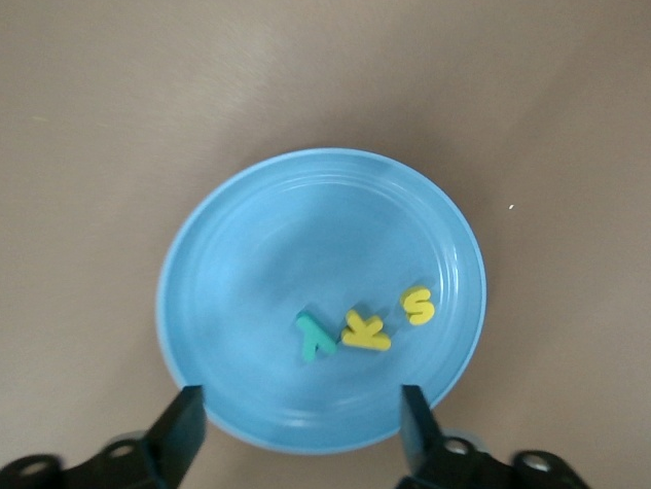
### Guess how far the spot at pixel (610,34) is from the lens.
The spot at pixel (610,34) sits about 0.241 metres away.

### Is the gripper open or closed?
It is open.

### From where this photo was taken, how far away is the blue plate at pixel (221,255)?
Close to 0.240 metres.

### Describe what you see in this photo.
A round blue plate sits on a plain brownish surface, with three small letter-shaped pieces on it, one teal and two yellow. Two black gripper fingers reach in from the bottom edge of the view.

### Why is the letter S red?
The letter S is actually yellow, not red.

